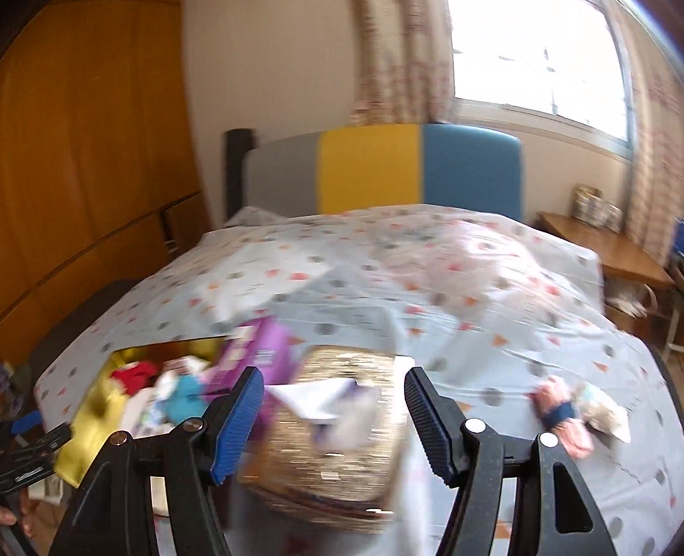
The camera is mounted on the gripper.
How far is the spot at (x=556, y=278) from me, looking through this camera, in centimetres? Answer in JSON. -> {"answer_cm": 52.7}
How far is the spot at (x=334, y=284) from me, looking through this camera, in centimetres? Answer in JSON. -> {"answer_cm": 60.2}
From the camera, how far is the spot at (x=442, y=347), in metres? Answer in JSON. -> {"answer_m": 0.383}
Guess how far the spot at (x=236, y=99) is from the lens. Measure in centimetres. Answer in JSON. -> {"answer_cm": 115.6}
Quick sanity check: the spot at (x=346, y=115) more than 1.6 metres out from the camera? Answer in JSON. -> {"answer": false}
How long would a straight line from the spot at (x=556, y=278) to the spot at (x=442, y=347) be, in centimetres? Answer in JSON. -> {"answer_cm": 42.7}
